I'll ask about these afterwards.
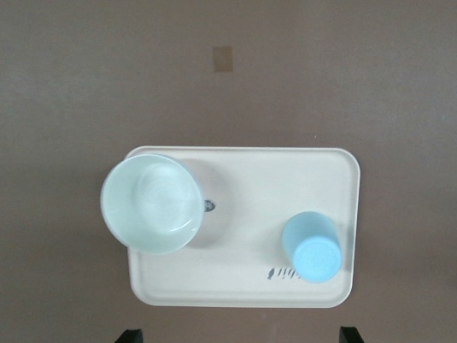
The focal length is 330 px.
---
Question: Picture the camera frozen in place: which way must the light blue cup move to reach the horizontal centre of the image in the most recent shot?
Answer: left

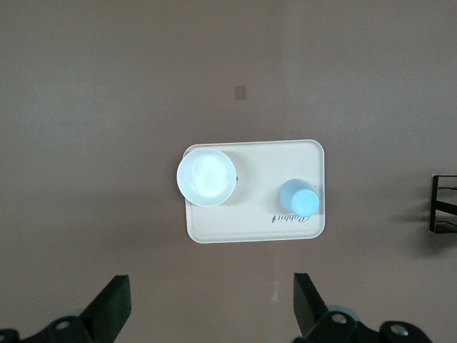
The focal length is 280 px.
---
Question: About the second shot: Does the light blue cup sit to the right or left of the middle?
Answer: right

